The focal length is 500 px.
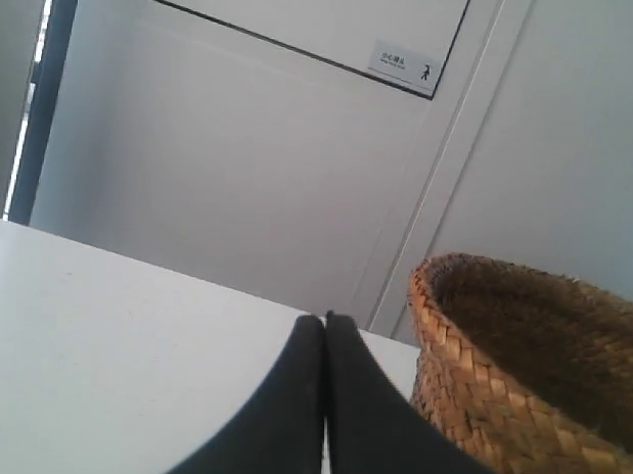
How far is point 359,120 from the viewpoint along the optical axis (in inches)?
42.58

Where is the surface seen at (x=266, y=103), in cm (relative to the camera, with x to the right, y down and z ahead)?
(-10.8, -28.7, 107.1)

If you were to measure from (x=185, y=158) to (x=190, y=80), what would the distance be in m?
0.166

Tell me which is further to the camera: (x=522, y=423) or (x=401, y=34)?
(x=401, y=34)

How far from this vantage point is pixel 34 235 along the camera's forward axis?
726 mm

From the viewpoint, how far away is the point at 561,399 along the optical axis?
38.1 centimetres

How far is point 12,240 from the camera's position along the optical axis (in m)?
0.686

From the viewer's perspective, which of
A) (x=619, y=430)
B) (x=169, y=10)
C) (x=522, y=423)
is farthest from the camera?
(x=169, y=10)

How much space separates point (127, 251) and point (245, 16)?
57.2 cm

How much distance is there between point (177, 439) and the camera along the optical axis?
17.07 inches

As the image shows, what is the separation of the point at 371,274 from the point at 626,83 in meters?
0.670

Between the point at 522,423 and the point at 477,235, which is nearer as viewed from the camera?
the point at 522,423

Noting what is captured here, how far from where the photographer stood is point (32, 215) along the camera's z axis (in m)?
1.077

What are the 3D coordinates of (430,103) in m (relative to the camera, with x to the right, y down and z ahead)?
(0.243, -0.286, 1.071)

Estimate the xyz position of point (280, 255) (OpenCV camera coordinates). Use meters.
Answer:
(-0.081, 0.043, 1.146)

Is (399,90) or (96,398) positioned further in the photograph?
(399,90)

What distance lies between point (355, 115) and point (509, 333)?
78.4 centimetres

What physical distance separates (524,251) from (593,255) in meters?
0.156

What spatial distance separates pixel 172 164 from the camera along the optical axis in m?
1.089

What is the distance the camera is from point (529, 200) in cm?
111.2

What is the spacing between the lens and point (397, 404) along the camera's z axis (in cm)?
7.8

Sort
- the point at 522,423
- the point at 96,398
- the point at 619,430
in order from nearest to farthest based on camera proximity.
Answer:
the point at 522,423
the point at 619,430
the point at 96,398

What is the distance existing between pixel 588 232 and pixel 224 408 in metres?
0.955
